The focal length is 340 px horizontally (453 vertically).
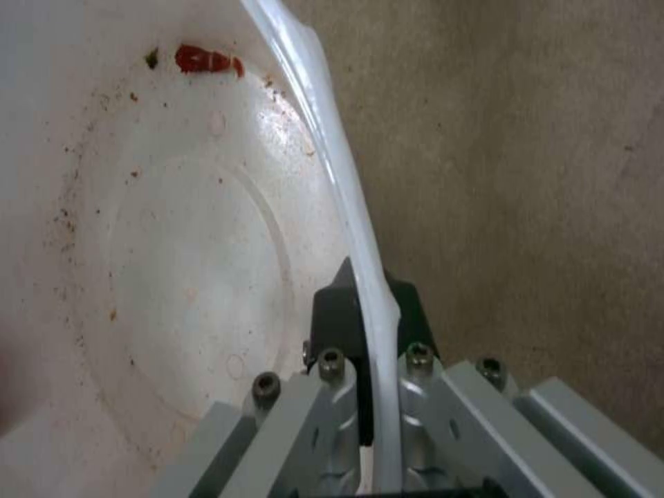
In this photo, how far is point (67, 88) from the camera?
0.18m

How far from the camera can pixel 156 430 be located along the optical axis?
0.21 metres

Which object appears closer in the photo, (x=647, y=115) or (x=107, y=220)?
(x=107, y=220)

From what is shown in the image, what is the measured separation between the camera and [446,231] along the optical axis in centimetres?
74.0

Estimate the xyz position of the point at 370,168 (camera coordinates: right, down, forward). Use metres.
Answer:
(0.088, -0.142, 0.767)

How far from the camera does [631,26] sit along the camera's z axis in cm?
55.3

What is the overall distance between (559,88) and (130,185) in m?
0.70

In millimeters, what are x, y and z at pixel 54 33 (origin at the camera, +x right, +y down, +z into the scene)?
(-138, -81, 164)

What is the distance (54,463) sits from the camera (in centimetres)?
18.8

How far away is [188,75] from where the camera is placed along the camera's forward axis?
0.587 ft

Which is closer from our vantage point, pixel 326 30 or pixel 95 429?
pixel 95 429

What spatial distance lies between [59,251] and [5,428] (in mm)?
75

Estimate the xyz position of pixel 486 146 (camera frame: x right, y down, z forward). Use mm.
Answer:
(311, -158, 673)

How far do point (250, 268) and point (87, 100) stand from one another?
0.11 m

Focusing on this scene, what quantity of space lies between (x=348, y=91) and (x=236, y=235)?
24.22 inches

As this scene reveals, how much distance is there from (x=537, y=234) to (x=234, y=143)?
0.67 metres

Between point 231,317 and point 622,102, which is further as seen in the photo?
point 622,102

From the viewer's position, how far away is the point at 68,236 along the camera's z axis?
0.659 ft

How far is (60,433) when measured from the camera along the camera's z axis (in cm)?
19.3

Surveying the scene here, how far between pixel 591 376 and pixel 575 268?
187 mm

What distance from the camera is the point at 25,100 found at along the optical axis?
0.563 feet
